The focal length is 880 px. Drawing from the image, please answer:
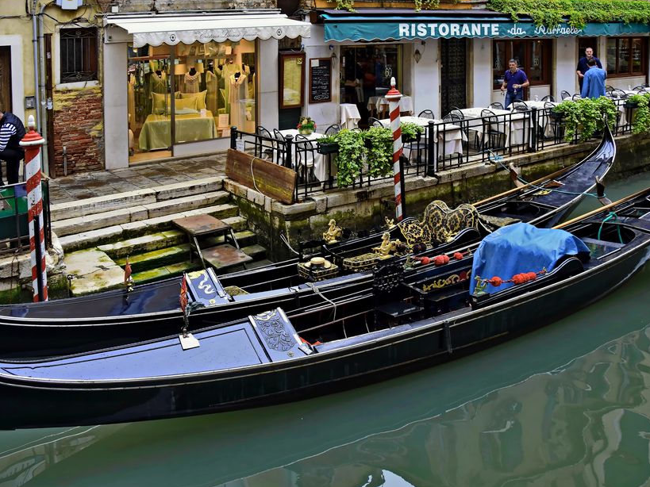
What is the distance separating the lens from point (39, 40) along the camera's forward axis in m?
10.6

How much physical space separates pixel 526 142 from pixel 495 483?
820 cm

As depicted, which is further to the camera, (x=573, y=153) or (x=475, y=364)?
(x=573, y=153)

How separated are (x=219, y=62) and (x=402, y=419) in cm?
697

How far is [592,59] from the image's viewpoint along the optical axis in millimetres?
15131

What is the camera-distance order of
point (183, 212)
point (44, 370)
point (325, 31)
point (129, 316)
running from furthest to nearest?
point (325, 31)
point (183, 212)
point (129, 316)
point (44, 370)

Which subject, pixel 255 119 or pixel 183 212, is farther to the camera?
pixel 255 119

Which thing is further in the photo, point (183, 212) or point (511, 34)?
point (511, 34)

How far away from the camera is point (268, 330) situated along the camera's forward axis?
6909 mm

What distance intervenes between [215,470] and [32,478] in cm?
130

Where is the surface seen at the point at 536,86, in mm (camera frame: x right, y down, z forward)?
(4068, -3025, 16909)

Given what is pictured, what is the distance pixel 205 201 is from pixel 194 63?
267cm

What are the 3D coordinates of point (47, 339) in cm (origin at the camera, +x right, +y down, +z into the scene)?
(-221, 77, 698)

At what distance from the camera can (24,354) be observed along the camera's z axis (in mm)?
6933

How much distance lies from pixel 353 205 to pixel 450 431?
4281 millimetres

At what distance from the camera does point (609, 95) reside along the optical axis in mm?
15241

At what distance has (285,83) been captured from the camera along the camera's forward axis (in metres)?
13.0

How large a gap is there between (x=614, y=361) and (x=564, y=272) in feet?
3.06

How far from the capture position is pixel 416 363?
7.47 meters

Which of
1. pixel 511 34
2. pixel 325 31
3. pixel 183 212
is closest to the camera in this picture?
pixel 183 212

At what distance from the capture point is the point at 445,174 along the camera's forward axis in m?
11.7

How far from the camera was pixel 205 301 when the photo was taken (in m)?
7.34

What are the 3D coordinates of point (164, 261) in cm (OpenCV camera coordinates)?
(-172, 19, 942)
